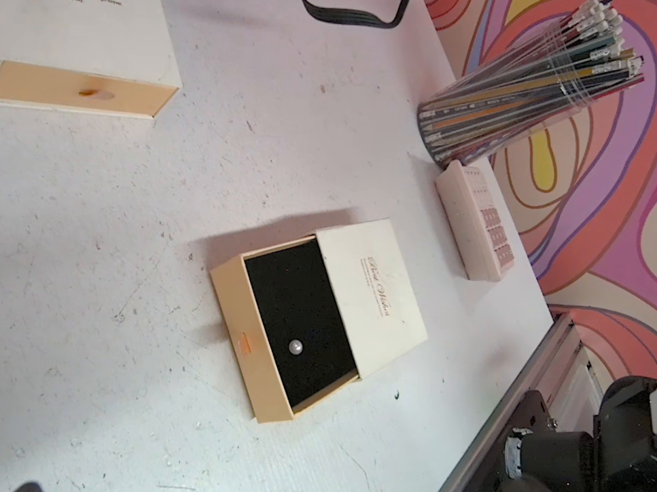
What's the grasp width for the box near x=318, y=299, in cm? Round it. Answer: 9 centimeters.
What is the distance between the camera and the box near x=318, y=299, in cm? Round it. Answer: 28 centimeters.
